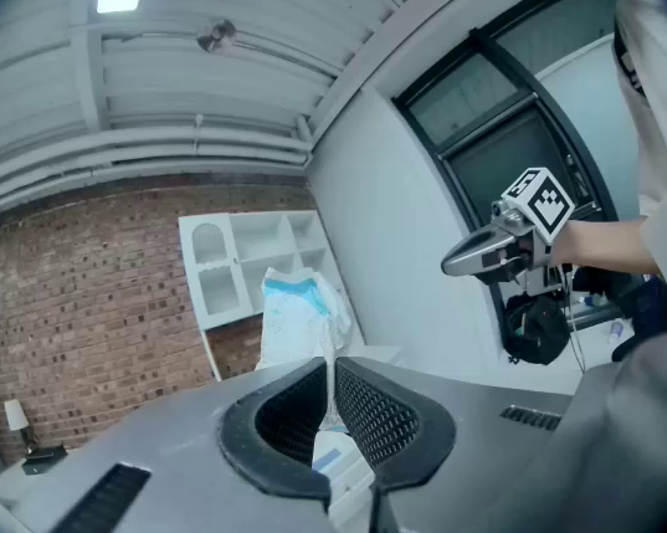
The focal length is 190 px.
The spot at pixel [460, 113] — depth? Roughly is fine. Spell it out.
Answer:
one hundred eleven centimetres
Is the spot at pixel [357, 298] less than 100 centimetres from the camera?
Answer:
no
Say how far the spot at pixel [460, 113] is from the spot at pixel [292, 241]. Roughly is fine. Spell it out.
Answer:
one hundred seventy-two centimetres
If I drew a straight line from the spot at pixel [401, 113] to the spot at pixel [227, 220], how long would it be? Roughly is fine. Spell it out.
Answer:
one hundred sixty centimetres
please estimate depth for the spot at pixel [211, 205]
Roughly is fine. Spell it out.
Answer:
one hundred thirty-six centimetres
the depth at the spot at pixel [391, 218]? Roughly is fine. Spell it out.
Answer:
one hundred thirty-nine centimetres
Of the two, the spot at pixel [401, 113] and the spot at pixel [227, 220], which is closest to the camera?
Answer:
the spot at pixel [227, 220]
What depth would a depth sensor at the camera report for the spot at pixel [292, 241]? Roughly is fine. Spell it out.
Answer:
one hundred thirty-six centimetres
